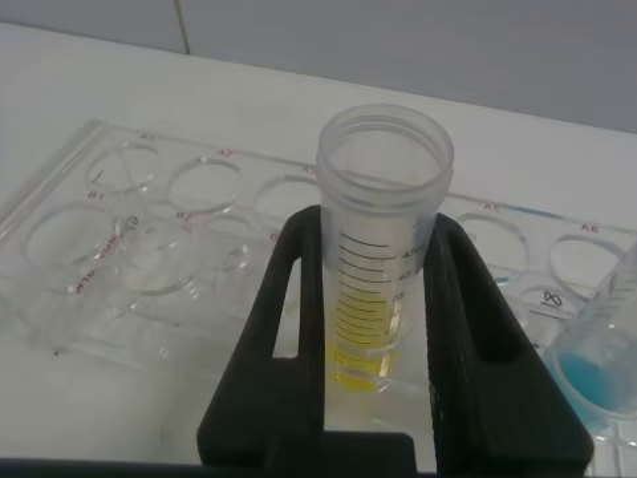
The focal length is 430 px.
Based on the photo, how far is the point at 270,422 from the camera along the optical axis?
7.0 cm

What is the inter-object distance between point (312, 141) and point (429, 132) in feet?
0.639

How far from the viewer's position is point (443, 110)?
320 mm

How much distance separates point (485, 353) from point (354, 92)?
286mm

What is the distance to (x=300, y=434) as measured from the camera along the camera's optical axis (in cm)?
6.7

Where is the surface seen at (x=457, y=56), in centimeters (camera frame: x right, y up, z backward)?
(9.8, 12.9, -30.1)

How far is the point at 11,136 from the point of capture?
30.0 cm

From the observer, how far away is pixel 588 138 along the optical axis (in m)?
0.300

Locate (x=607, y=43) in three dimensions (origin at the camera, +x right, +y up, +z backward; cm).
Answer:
(18.4, 12.5, -26.6)

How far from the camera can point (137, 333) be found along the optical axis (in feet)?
0.672

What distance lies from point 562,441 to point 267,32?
334mm

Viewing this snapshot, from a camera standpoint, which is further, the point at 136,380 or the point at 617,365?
the point at 136,380

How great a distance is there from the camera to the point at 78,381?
0.192m

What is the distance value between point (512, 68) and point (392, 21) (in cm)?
9.0

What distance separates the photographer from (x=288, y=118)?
312mm

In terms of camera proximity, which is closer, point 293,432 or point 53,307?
point 293,432

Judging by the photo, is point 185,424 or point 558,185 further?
point 558,185
